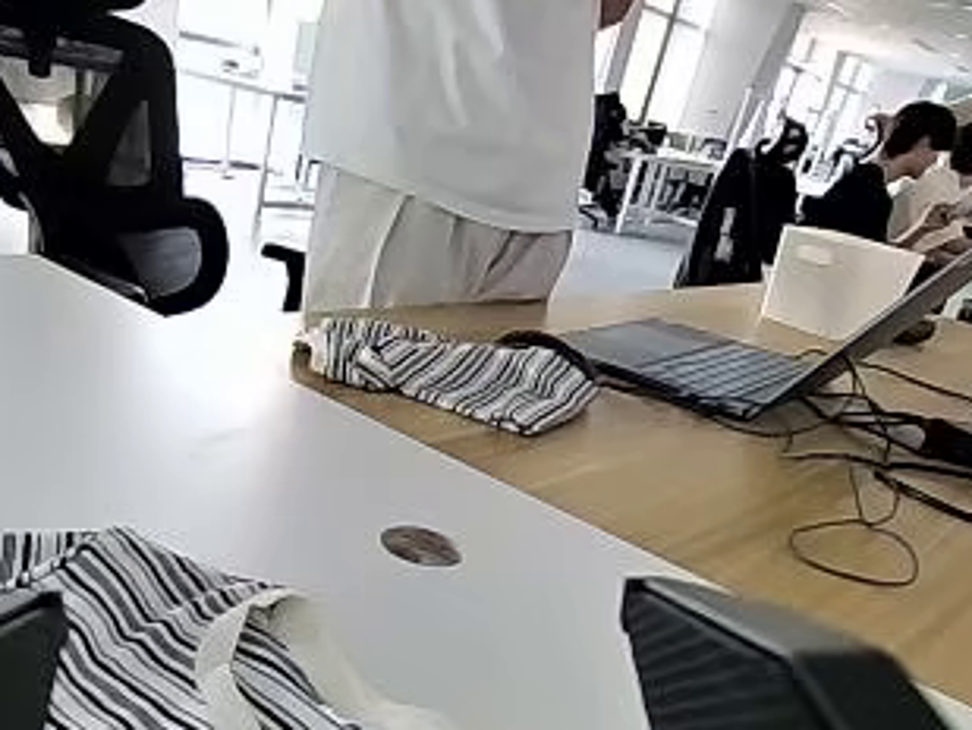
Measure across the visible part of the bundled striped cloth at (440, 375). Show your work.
Actual size ≈ 21.9 cm
Opposite edges: (310, 355), (589, 400)
Apparent size = √((589 − 310)² + (400 − 355)²) = 283 px
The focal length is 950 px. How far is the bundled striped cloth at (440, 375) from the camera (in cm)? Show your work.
Distance = focal length × actual size / apparent size = 950 × 21.9 / 283 = 73.5 cm
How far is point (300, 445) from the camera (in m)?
0.576
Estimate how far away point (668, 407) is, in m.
0.798
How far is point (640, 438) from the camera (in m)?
0.716
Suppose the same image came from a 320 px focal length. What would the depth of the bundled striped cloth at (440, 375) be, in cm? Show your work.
Distance = focal length × actual size / apparent size = 320 × 21.9 / 283 = 24.8 cm
